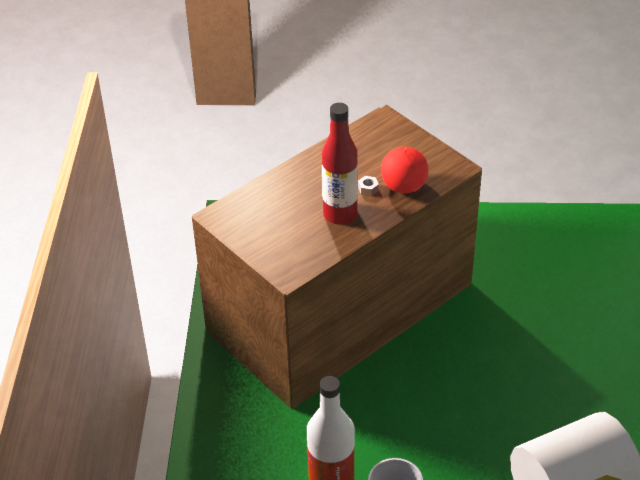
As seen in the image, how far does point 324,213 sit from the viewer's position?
2.162 meters

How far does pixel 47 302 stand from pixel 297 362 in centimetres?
43.9

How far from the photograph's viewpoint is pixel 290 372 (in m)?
2.177

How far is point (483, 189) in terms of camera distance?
3.566 meters

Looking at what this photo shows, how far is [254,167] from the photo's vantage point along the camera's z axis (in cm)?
365.4

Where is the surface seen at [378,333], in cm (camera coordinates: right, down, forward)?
(10.8, 17.3, 231.3)

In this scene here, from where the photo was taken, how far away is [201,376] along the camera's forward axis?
2.306 meters

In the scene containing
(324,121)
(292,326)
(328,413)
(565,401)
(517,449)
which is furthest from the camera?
(324,121)

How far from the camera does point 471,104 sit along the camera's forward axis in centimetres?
384.6

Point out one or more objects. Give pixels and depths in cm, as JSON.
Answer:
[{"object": "bottle", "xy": [331, 437], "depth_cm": 194.7}]

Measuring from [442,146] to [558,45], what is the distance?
189.9 cm

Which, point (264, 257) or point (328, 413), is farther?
point (264, 257)

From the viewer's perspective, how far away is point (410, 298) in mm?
2324

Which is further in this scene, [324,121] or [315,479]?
[324,121]

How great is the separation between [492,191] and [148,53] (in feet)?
4.135

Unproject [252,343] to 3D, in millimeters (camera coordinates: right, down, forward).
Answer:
(-121, 186, 2238)

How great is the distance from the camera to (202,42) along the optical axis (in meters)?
3.701

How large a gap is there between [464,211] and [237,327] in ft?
1.528
